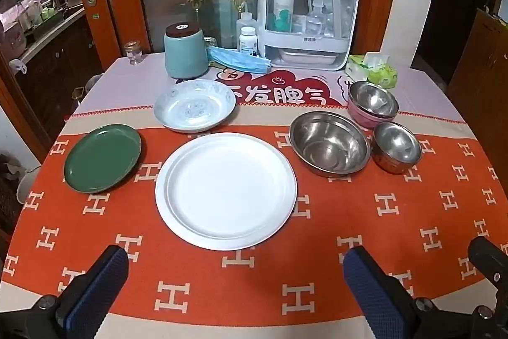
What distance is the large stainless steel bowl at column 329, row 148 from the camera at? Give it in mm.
478 millimetres

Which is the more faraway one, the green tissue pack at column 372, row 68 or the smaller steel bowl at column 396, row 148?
The green tissue pack

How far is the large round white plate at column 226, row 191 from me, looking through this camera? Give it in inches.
16.6 inches

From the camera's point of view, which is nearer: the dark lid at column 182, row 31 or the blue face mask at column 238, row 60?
The dark lid

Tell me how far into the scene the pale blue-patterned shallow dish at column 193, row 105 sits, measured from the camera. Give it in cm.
55.8 centimetres

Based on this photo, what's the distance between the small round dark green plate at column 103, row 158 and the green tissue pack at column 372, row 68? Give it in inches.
27.8 inches

